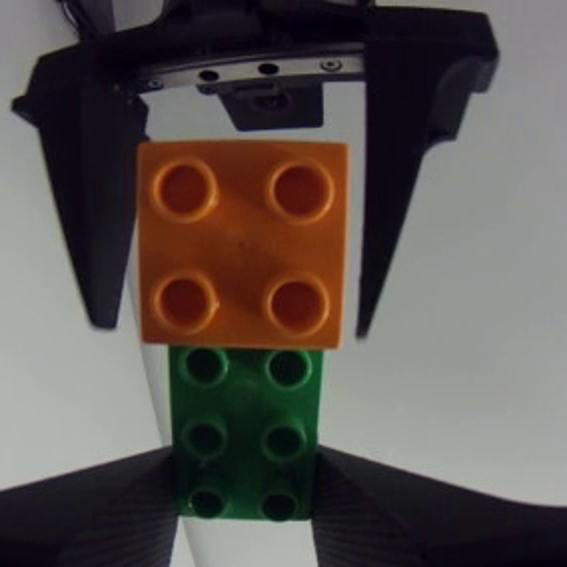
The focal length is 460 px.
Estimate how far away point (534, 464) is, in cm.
56.1
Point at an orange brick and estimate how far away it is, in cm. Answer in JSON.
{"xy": [242, 200], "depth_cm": 7.7}
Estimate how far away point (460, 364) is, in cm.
59.3
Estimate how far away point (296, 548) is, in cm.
59.9
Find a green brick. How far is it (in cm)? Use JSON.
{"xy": [242, 390], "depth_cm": 9.4}
